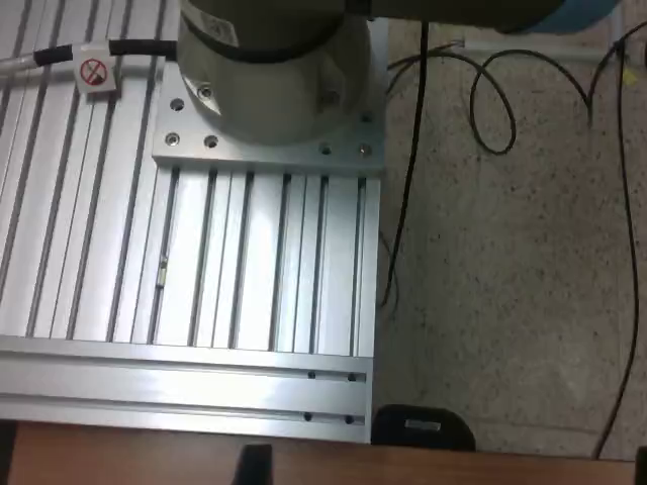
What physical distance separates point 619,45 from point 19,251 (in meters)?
1.389

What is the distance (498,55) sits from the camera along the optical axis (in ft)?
4.677

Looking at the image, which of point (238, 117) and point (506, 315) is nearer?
point (238, 117)

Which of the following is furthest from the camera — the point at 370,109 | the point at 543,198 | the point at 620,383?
the point at 543,198

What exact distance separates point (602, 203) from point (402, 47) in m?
0.573

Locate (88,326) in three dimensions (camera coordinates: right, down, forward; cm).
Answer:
(-17.5, 6.2, 46.7)

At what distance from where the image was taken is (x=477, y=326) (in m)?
1.260

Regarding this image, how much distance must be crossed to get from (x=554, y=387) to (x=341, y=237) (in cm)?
90.6

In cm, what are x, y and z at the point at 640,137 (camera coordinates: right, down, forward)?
(69.6, -23.4, 136.9)

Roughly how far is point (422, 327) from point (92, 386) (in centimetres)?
88.9

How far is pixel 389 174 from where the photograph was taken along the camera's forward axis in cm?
136.9

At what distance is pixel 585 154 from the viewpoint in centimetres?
136.1

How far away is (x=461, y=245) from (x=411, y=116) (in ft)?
1.045

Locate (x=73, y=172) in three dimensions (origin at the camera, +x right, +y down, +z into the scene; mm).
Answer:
(-201, -58, 502)

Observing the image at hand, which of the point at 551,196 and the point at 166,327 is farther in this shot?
the point at 551,196

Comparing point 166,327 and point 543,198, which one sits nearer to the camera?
point 166,327

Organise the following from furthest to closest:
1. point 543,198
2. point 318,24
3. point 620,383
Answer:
point 543,198
point 620,383
point 318,24

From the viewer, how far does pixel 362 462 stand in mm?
484

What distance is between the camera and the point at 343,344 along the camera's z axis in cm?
46.0

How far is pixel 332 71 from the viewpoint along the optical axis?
44.0 cm

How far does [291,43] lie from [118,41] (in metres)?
0.186

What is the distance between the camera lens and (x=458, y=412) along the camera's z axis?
1.213 m

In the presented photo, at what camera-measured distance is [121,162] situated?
504 mm
